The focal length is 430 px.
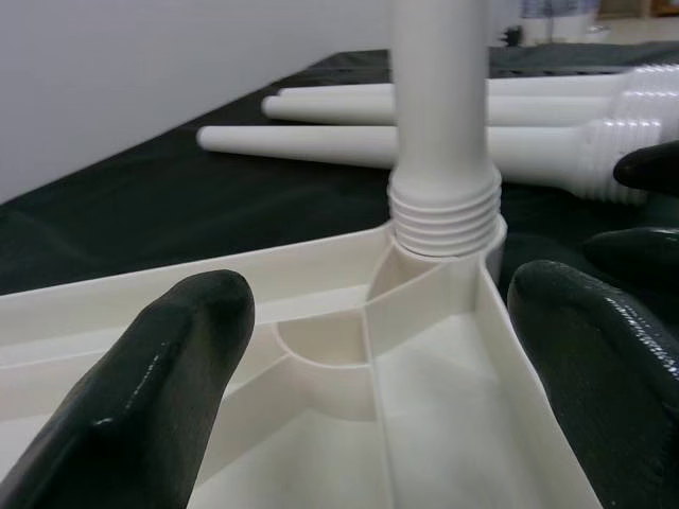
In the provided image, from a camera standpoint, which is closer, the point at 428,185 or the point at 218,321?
the point at 218,321

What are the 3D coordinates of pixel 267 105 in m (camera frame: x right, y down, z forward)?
(-0.084, -0.165, 0.476)

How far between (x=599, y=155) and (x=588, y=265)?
0.062 m

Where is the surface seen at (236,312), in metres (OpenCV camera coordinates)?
(-0.023, 0.012, 0.092)

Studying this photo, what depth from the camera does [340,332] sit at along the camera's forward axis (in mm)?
175

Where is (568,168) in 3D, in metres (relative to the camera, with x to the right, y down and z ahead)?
(0.121, -0.047, 0.234)

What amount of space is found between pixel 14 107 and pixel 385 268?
0.393 meters

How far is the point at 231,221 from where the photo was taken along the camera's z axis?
0.305 m

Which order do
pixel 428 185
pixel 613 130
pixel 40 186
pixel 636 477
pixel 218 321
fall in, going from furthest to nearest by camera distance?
pixel 40 186 > pixel 613 130 > pixel 428 185 > pixel 218 321 > pixel 636 477

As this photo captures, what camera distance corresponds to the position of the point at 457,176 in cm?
17.3

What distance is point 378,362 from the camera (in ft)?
0.567

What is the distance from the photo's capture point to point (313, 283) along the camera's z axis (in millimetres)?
218

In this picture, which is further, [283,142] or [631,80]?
[283,142]

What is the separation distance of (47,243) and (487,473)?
13.86 inches

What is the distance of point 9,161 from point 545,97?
0.454 m

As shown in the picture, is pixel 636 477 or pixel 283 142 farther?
pixel 283 142

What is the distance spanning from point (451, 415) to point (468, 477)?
0.022 meters

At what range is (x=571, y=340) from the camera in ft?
0.250

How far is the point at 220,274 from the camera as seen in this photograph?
9.2 cm

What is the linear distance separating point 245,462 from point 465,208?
12.6 cm

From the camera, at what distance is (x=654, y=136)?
211 mm

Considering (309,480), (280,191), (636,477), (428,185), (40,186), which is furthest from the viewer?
(40,186)

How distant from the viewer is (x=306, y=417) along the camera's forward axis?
0.534 feet
